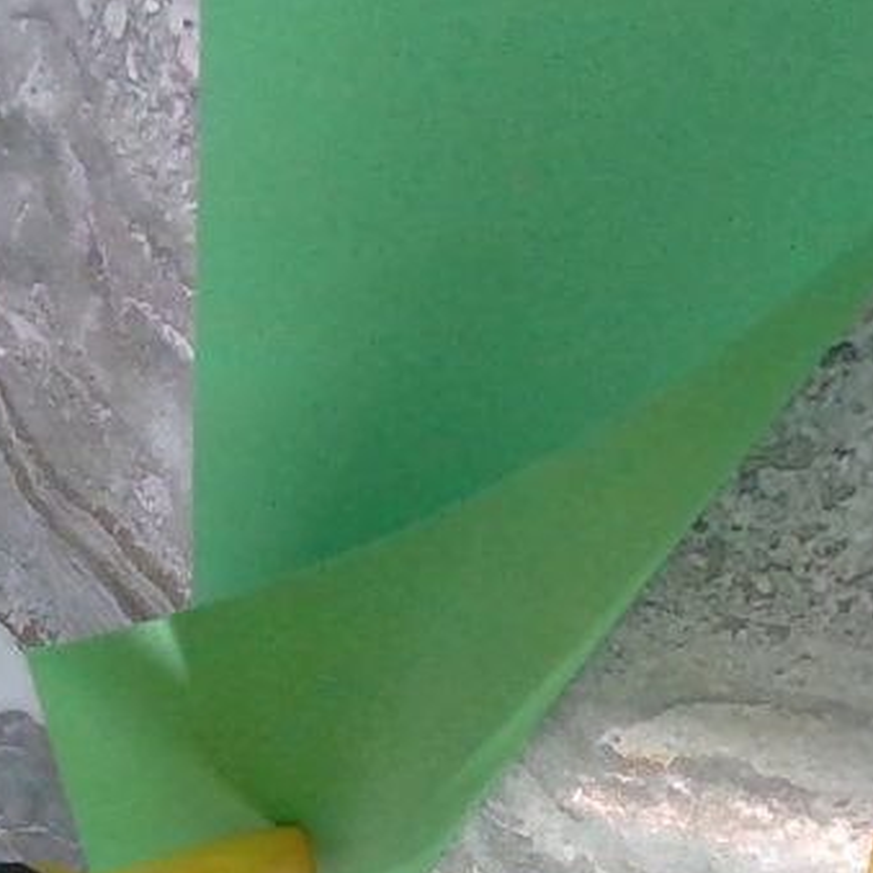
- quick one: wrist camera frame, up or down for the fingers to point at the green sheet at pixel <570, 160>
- up
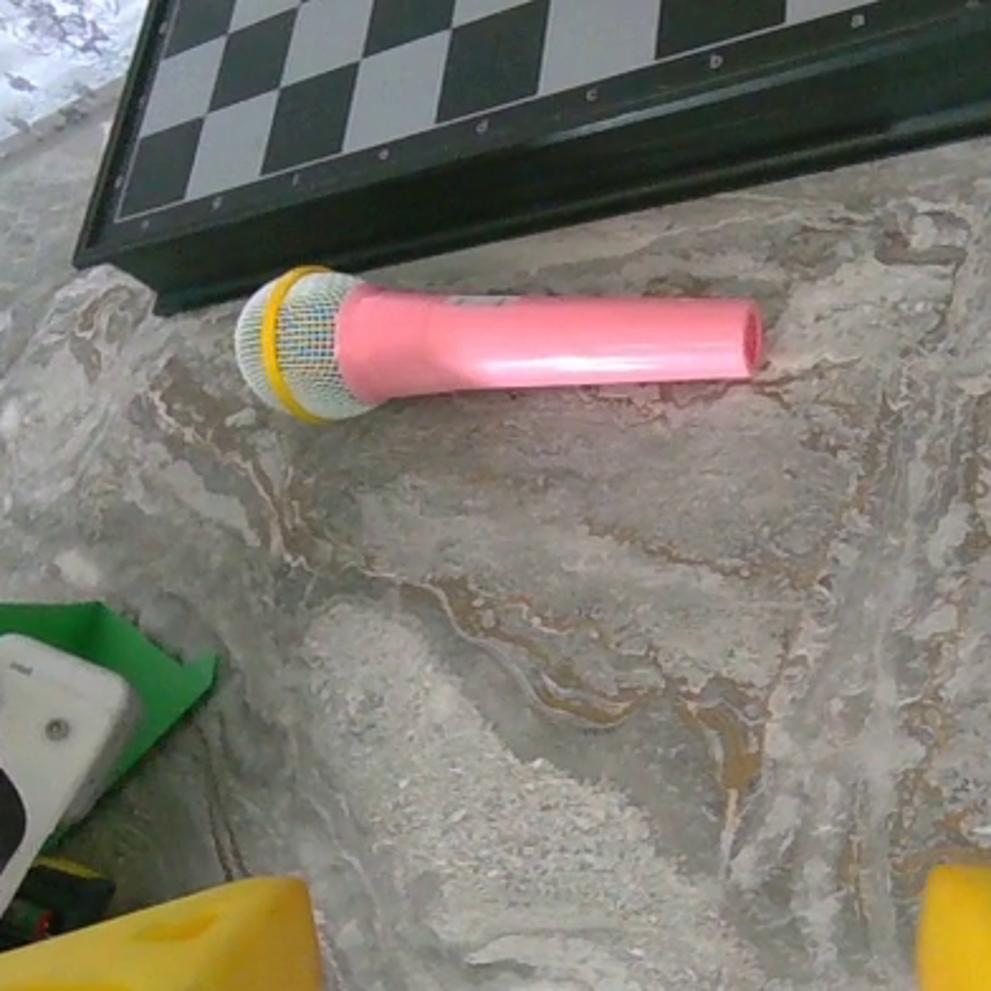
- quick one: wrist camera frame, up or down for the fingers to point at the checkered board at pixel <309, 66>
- up
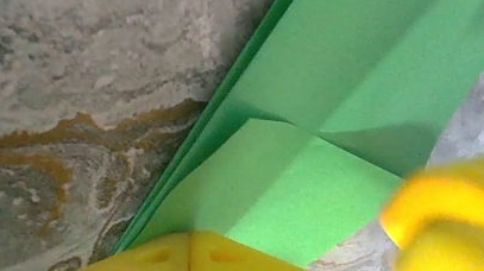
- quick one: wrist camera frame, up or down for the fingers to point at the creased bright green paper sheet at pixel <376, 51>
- up
